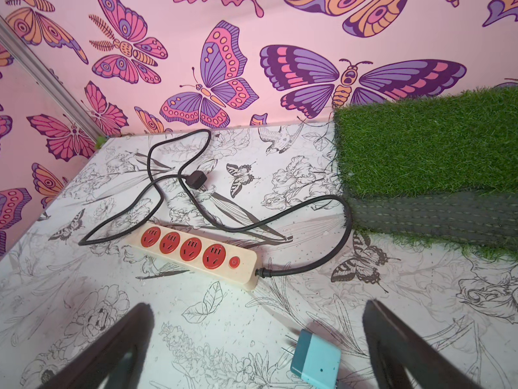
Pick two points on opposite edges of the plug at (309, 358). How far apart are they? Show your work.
Physical span ≈ 4.6 cm
Edge pixels: (293, 354), (338, 366)
Apparent span = √((338 - 293)² + (366 - 354)²) = 47 px
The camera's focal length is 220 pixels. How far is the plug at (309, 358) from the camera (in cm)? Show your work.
Distance from the camera = focal length · physical span / apparent span = 220 · 4.6 / 47 = 21.5 cm
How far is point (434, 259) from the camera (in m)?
0.280
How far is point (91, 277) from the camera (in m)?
0.402
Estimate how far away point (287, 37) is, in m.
0.429
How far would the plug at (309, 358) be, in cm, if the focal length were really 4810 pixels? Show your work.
Distance from the camera = focal length · physical span / apparent span = 4810 · 4.6 / 47 = 470.8 cm
